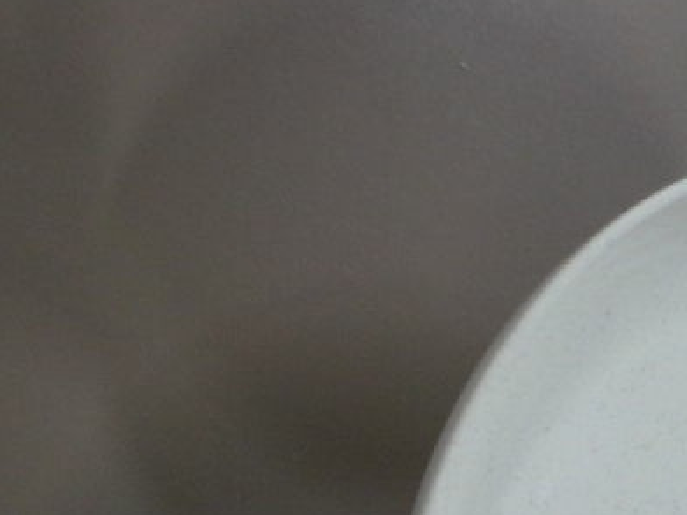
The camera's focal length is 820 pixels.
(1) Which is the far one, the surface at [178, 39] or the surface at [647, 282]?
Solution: The surface at [178, 39] is further away.
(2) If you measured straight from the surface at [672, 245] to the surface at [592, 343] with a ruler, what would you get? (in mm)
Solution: The distance is about 30 mm.
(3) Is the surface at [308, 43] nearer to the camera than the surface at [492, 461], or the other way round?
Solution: the surface at [492, 461]
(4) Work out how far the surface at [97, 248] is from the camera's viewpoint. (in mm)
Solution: Its depth is about 231 mm.
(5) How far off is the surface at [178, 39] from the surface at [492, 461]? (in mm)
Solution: approx 146 mm
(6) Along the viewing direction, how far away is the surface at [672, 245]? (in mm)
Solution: It's roughly 190 mm from the lens.
